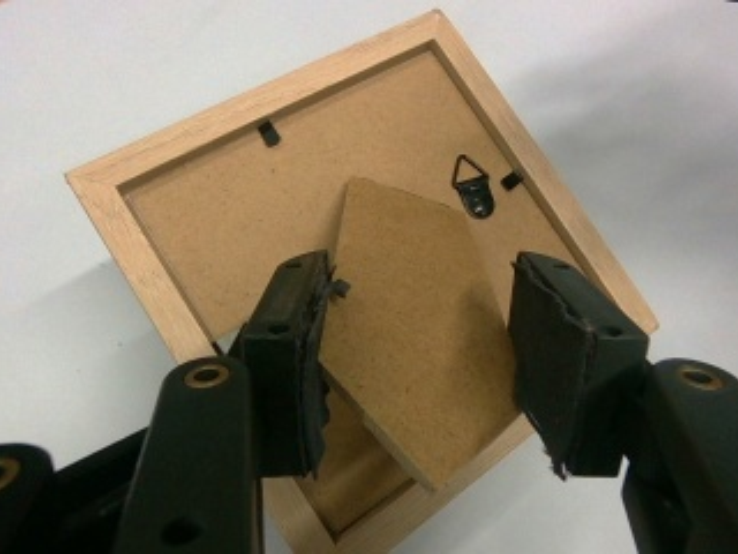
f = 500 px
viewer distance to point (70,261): 18.9 cm
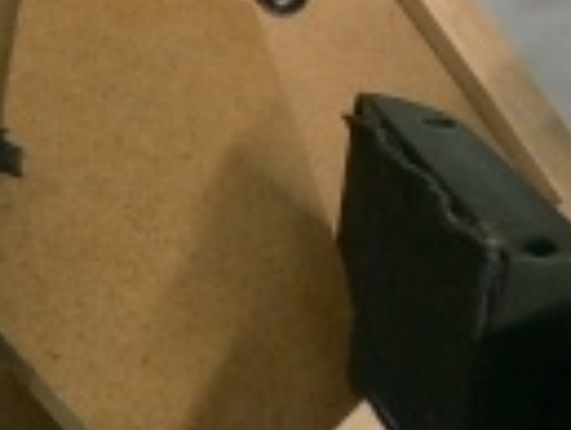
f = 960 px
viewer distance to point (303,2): 14.5 cm
